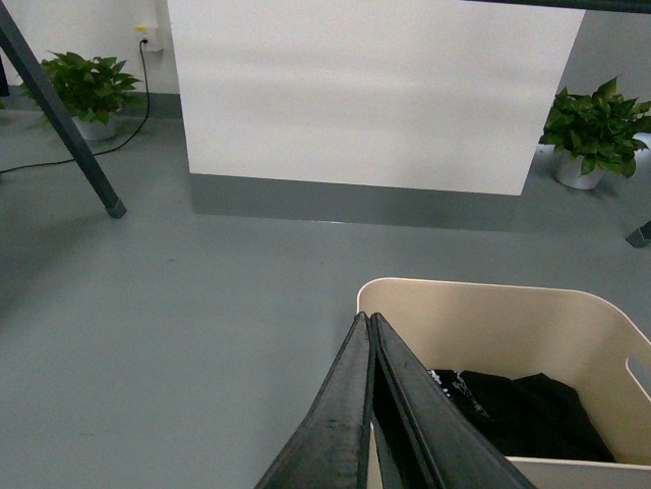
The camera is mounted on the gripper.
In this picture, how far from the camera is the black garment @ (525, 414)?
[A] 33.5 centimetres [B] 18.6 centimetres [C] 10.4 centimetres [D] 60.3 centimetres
[D]
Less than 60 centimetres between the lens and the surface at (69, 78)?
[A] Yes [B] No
[B]
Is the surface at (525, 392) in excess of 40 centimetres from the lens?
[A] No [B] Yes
[B]
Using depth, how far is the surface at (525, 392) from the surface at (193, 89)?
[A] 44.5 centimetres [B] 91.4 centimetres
[B]
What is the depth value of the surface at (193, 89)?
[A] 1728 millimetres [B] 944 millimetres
[B]
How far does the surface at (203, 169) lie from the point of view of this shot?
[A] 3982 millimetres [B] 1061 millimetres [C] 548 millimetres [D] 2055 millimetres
[B]
